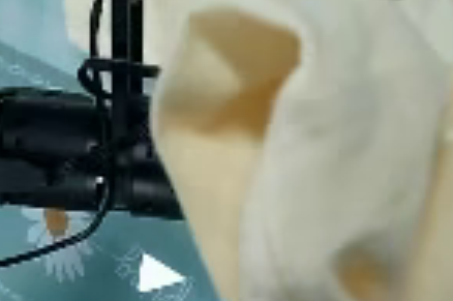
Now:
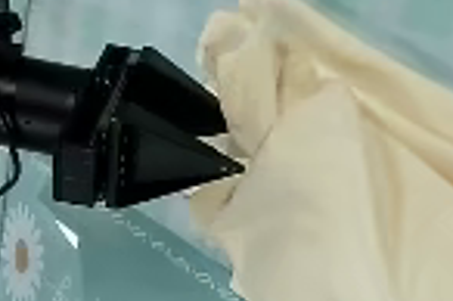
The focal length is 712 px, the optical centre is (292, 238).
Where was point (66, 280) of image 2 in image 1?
out of view
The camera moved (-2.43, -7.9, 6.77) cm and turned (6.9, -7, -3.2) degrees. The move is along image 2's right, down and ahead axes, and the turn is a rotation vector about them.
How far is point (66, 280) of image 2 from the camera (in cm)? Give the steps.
In image 1: out of view, so can't triangulate
Depth by eye ≈ 74.7 cm
